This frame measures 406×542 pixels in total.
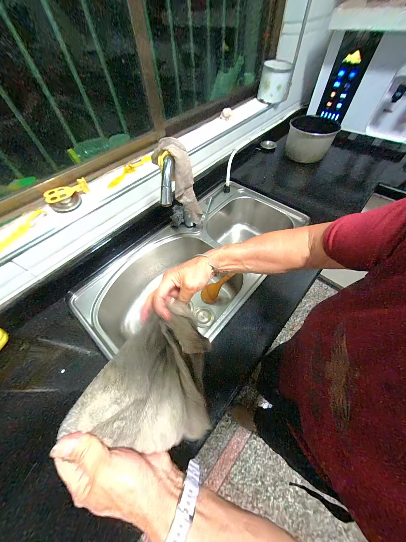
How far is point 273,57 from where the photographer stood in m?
0.84

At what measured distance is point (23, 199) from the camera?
0.53 metres

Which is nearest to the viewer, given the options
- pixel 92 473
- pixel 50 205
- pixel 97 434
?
pixel 92 473

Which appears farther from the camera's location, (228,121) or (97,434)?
(228,121)

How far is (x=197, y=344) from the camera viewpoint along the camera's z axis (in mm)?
289

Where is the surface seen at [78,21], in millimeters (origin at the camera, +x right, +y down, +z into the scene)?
(-312, -623, 466)

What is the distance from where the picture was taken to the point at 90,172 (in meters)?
0.60

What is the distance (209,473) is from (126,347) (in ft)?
3.46

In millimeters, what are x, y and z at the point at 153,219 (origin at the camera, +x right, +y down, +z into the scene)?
(-187, -196, 707)

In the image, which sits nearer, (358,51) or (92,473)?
(92,473)

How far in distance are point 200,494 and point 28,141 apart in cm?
88.9

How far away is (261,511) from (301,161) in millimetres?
1630

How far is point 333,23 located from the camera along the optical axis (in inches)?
28.34

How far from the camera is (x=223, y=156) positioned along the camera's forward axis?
2.799 ft

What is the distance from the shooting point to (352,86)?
87.7 cm

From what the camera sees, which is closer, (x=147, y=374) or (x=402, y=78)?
(x=147, y=374)

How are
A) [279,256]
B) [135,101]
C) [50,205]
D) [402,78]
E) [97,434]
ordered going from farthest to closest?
[402,78]
[135,101]
[50,205]
[279,256]
[97,434]

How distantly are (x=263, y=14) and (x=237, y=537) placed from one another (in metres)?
1.06

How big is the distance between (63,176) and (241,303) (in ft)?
2.14

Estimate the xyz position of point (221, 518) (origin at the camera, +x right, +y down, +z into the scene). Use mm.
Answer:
(19, 265, 200)

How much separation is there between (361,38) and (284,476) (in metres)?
1.92

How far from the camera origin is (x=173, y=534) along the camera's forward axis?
182 millimetres

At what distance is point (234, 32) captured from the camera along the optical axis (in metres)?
0.74
